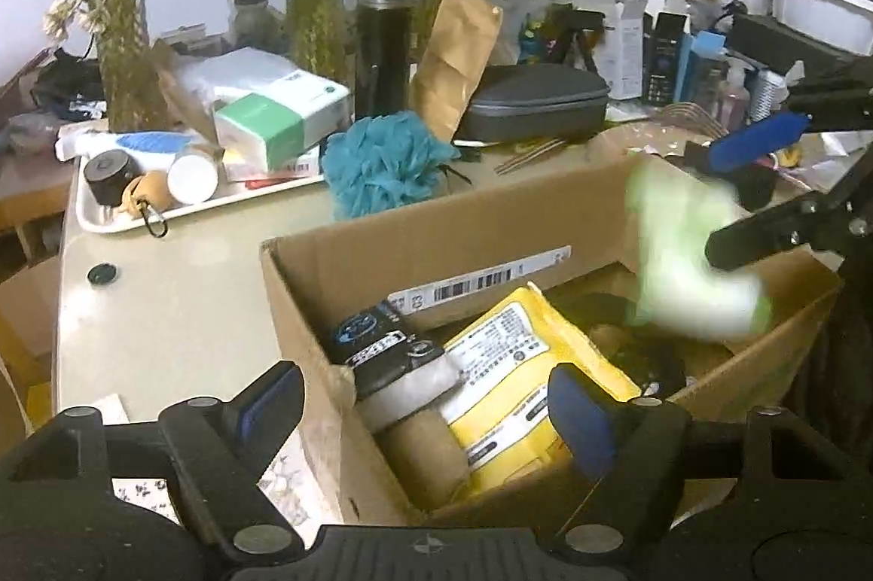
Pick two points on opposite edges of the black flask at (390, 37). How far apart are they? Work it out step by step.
Real size ≈ 6.1 cm
Edge pixels: (355, 36), (411, 39)
Apparent size = sqrt((411 - 355)^2 + (39 - 36)^2) = 56 px
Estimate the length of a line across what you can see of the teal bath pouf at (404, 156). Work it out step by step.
Real size ≈ 12.9 cm
Edge pixels: (324, 178), (450, 144)
Apparent size = sqrt((450 - 324)^2 + (178 - 144)^2) = 131 px
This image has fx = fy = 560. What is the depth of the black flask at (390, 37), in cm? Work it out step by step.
Depth = focal length * real size / apparent size = 560 * 6.1 / 56 = 61.0 cm
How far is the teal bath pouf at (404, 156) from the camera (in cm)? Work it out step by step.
Depth = focal length * real size / apparent size = 560 * 12.9 / 131 = 55.1 cm
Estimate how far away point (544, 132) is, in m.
0.678
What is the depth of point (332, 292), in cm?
28.1
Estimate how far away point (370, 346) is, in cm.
25.3
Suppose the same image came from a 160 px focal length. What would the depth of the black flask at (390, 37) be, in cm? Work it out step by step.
Depth = focal length * real size / apparent size = 160 * 6.1 / 56 = 17.4 cm
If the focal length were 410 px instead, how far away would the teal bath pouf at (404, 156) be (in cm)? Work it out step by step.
Depth = focal length * real size / apparent size = 410 * 12.9 / 131 = 40.4 cm
